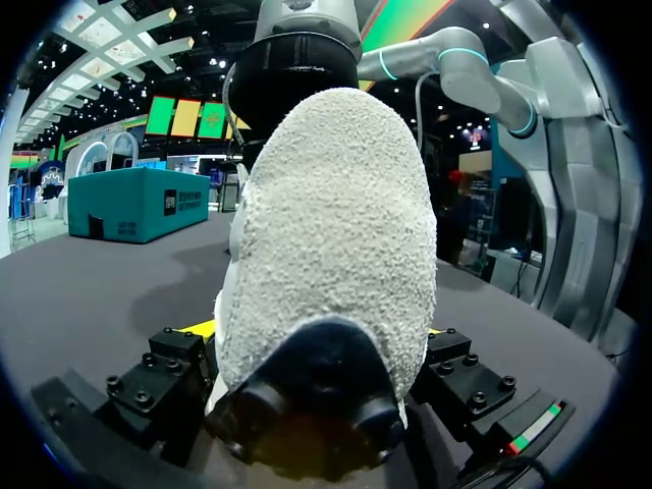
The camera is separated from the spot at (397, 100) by 422.4 centimeters.
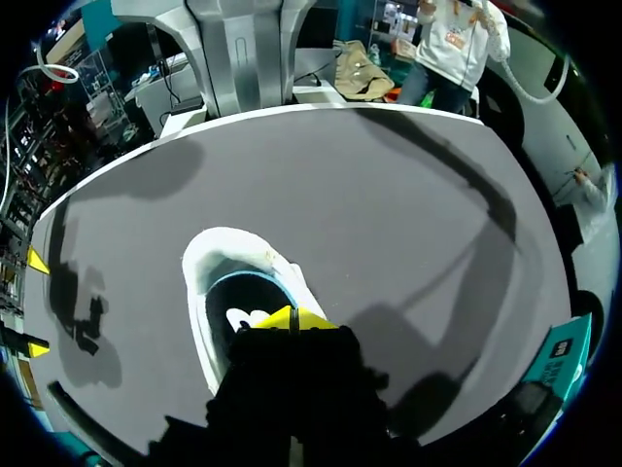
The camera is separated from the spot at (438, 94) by 69.4 centimeters.
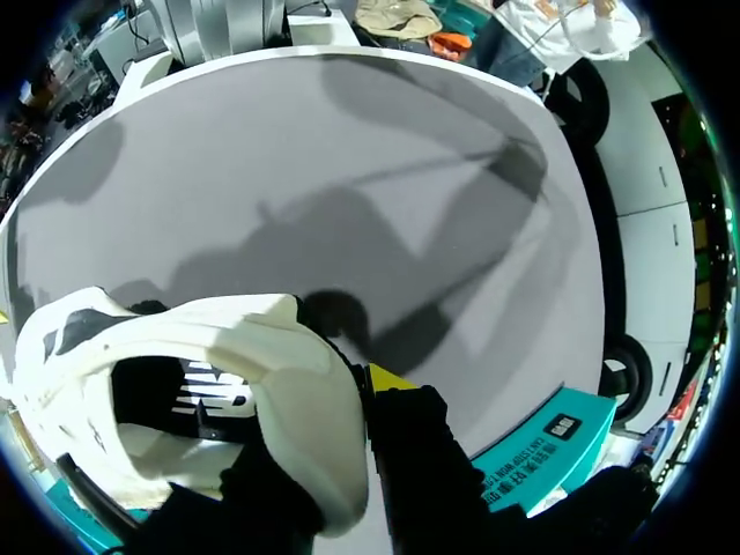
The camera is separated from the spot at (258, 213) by 21.0 centimeters.
